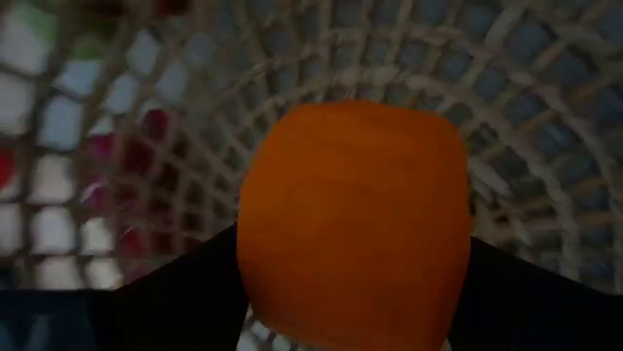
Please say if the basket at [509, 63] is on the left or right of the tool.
Right.
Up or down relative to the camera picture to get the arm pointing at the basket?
Up.
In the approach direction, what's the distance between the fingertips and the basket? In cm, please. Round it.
About 6 cm.
